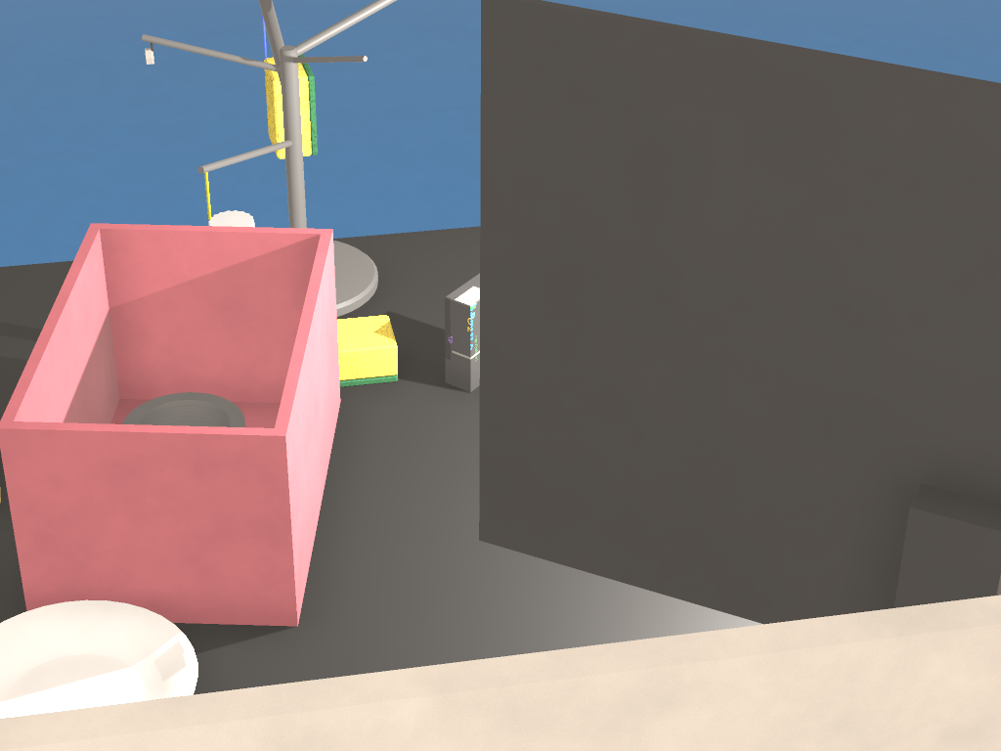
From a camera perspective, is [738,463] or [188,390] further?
[188,390]

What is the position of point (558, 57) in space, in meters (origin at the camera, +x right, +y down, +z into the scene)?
(0.032, -0.175, 1.038)

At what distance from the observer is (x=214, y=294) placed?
5.182 feet

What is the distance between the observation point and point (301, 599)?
1.409 metres

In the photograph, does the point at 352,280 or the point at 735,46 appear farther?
the point at 352,280

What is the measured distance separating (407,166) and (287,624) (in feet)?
8.139

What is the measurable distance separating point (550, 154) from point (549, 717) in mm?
349

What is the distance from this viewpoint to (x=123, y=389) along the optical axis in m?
1.634

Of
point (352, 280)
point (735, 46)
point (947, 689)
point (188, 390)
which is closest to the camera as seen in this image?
point (947, 689)

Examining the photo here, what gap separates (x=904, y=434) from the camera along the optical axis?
41.82 inches

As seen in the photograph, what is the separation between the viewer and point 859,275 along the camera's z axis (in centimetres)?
102.4

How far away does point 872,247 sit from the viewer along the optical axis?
101.3 centimetres

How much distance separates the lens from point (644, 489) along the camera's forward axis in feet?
3.813

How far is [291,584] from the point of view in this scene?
1.370 meters

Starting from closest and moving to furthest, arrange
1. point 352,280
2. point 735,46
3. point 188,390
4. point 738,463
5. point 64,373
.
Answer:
point 735,46
point 738,463
point 64,373
point 188,390
point 352,280

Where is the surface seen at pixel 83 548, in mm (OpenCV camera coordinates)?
(-300, 124, 1359)

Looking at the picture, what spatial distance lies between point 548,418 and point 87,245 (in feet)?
1.726

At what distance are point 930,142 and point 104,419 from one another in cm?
84.1

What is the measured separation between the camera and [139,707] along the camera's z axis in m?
0.835

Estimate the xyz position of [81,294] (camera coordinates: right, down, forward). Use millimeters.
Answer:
(-331, -64, 1495)

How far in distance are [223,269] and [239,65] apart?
2.741 meters

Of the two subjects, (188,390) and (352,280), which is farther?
(352,280)

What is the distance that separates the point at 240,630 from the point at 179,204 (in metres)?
2.360
